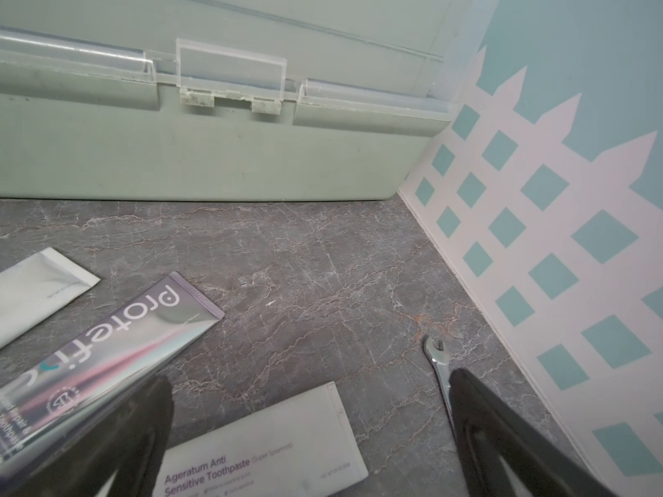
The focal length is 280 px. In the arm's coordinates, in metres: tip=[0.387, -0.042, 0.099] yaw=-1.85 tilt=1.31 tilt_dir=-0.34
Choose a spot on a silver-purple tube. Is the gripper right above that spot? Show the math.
Silver-purple tube: pixel (122, 344)
Going straight down, the gripper lands at: (279, 459)
Gap right in the picture: about -0.094 m
Gap up in the picture: about 0.046 m
Picture right, in the arm's axes = (cos(yaw), sin(yaw)) = (cos(-1.85), sin(-1.85)) = (-0.276, -0.961)
Picture up, in the arm's axes = (-sin(yaw), cos(yaw)) = (0.961, -0.276)
Move = gap right * picture right + gap up * picture up = -0.094 * (-0.276, -0.961) + 0.046 * (0.961, -0.276) = (0.070, 0.078) m
Target = tip + move = (0.387, -0.042) + (0.070, 0.078) = (0.457, 0.036) m
Length of the move = sqrt(0.070^2 + 0.078^2) = 0.105 m
Lined up (within 0.02 m)? 0.105 >= 0.02, so no
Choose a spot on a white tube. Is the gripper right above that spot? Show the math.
White tube: pixel (260, 447)
Going straight down, the gripper lands at: (279, 459)
Gap right in the picture: about -0.010 m
Gap up in the picture: about 0.005 m
Picture right, in the arm's axes = (cos(yaw), sin(yaw)) = (cos(-1.85), sin(-1.85)) = (-0.276, -0.961)
Picture up, in the arm's axes = (-sin(yaw), cos(yaw)) = (0.961, -0.276)
Move = gap right * picture right + gap up * picture up = -0.010 * (-0.276, -0.961) + 0.005 * (0.961, -0.276) = (0.008, 0.008) m
Target = tip + move = (0.387, -0.042) + (0.008, 0.008) = (0.395, -0.034) m
Length of the move = sqrt(0.008^2 + 0.008^2) = 0.011 m
Lined up (within 0.02 m)? 0.011 < 0.02, so yes
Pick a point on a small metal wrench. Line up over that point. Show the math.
Small metal wrench: pixel (434, 348)
Going straight down, the gripper lands at: (279, 459)
Gap right in the picture: about 0.126 m
Gap up in the picture: about 0.082 m
Picture right, in the arm's axes = (cos(yaw), sin(yaw)) = (cos(-1.85), sin(-1.85)) = (-0.276, -0.961)
Picture up, in the arm's axes = (-sin(yaw), cos(yaw)) = (0.961, -0.276)
Move = gap right * picture right + gap up * picture up = 0.126 * (-0.276, -0.961) + 0.082 * (0.961, -0.276) = (0.044, -0.144) m
Target = tip + move = (0.387, -0.042) + (0.044, -0.144) = (0.431, -0.186) m
Length of the move = sqrt(0.044^2 + (-0.144)^2) = 0.151 m
Lined up before moving (within 0.02 m)? 0.151 >= 0.02, so no
